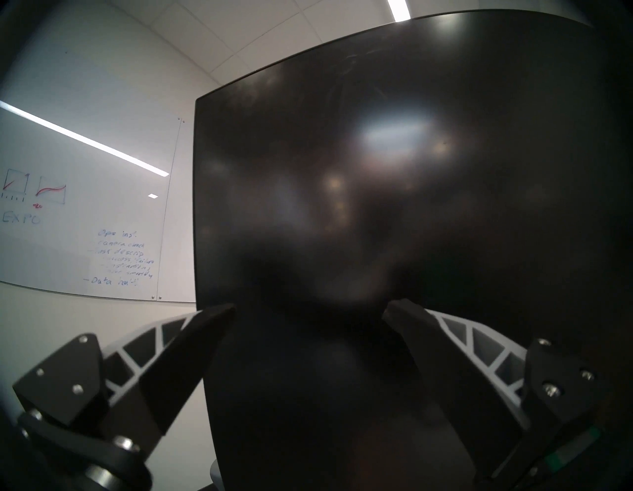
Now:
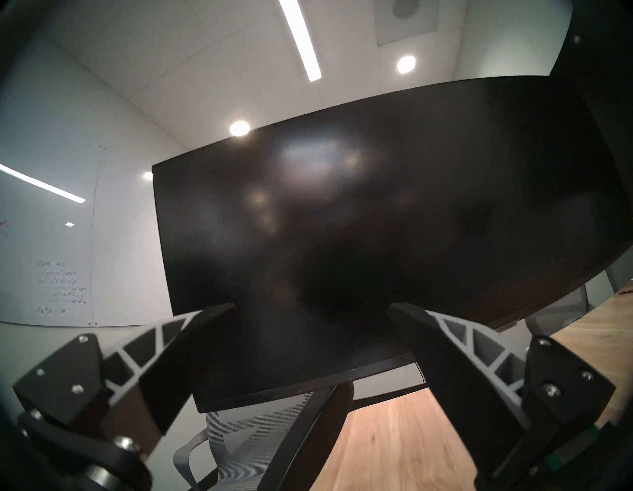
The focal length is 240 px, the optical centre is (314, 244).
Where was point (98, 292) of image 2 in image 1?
[167, 266]
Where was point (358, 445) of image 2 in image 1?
out of view
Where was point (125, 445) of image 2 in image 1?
on the gripper
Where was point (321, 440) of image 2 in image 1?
out of view
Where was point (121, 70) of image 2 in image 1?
[201, 41]
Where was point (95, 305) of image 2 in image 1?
[162, 278]
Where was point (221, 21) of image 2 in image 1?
out of view
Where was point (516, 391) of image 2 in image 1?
on the gripper
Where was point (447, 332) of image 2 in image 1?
on the gripper
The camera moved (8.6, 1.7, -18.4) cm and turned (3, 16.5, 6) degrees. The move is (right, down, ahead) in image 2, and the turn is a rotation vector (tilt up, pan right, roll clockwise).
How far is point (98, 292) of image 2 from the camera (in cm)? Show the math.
Match in image 1: (167, 266)
Lens distortion: too large to triangulate
Depth: about 118.3 cm
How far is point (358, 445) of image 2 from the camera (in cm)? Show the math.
Match in image 1: out of view, so can't triangulate
Depth: about 45.2 cm
